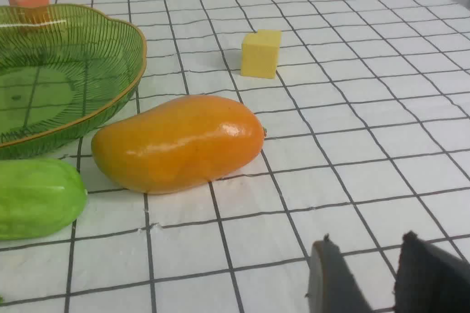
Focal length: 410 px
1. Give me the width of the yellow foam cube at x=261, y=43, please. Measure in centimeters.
3.6
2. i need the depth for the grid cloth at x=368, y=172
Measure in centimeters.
31.5
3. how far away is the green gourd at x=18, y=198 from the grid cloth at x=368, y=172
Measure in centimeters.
24.4
